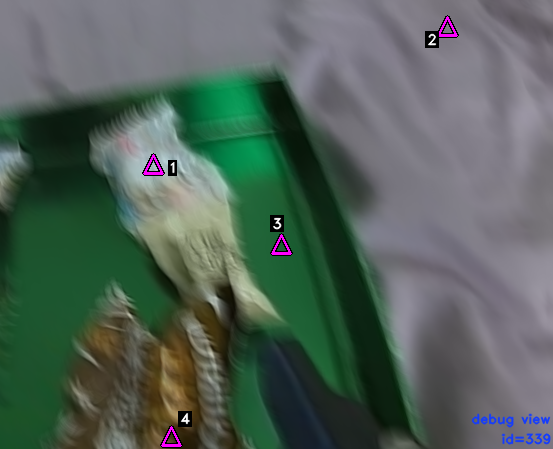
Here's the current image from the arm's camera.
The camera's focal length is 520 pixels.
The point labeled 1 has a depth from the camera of two hundred twenty-nine millimetres.
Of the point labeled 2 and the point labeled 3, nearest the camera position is the point labeled 3.
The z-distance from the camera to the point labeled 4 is one hundred seventeen millimetres.
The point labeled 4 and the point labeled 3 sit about one hundred seventeen millimetres from each other.
